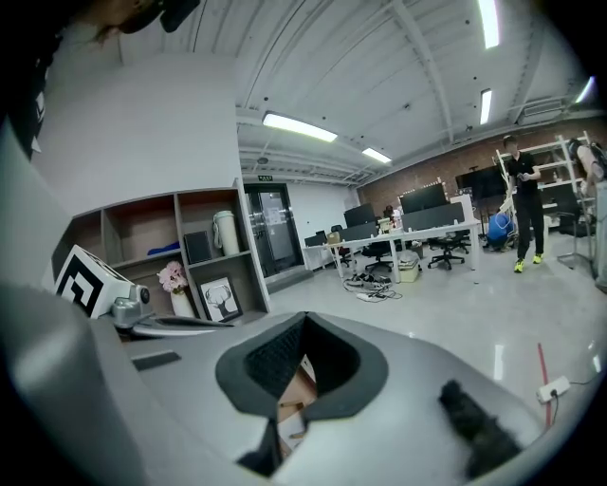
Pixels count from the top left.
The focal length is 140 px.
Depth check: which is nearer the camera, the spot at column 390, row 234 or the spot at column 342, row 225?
The spot at column 390, row 234
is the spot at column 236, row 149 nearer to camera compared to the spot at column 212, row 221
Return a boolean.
False
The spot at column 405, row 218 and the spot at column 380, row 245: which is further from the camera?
The spot at column 380, row 245
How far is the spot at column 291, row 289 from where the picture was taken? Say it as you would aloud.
Ten feet
